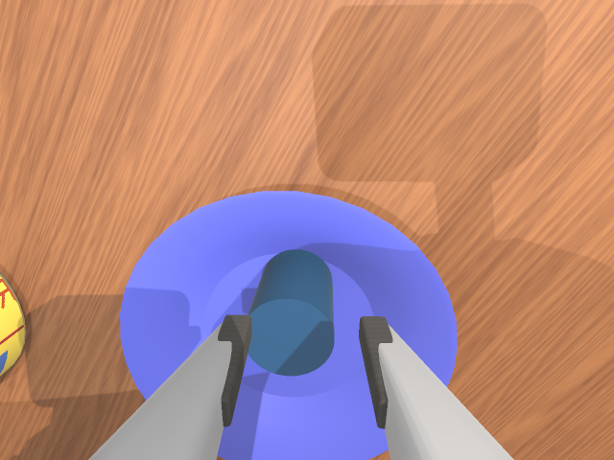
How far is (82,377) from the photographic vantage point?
0.620 feet

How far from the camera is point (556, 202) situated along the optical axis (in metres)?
0.146

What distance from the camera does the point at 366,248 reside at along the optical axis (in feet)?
0.466

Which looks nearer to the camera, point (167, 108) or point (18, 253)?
point (167, 108)

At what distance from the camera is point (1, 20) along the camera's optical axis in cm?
13.3

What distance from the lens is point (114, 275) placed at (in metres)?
0.167

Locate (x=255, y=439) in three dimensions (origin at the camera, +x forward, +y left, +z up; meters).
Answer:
(0.178, 0.025, -0.102)

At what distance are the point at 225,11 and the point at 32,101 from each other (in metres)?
0.084

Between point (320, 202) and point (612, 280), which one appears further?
point (612, 280)

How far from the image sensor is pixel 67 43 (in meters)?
0.134

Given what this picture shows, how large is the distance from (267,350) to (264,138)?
79mm

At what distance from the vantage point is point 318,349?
121 mm

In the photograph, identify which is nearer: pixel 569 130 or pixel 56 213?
pixel 569 130

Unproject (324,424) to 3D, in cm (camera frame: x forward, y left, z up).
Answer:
(17.7, -0.9, -9.4)

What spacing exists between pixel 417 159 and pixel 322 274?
0.058 m

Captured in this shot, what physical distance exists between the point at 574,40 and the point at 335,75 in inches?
3.25

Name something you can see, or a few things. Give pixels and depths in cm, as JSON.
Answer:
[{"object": "cylinder", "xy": [293, 314], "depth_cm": 11.7}, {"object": "plate", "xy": [224, 281], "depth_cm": 16.1}]

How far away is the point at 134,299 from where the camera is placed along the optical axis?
5.85 inches
